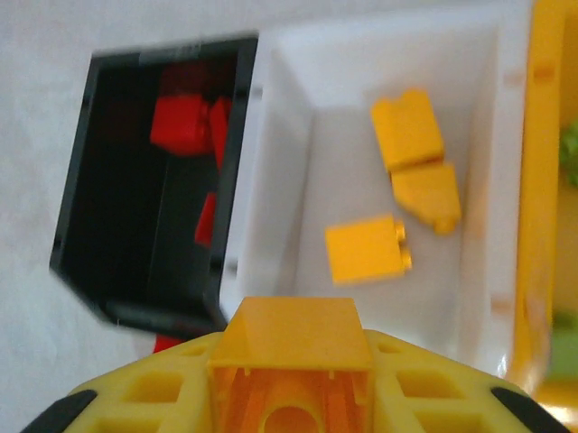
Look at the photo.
If a camera's view just spans the yellow brick at (406, 126), would the black plastic bin at (127, 253) at that same distance fit inside it too?
no
In a smallest-to-largest lineup, would putting the yellow brick at (406, 126) before the black plastic bin at (127, 253) be a mistake?
no
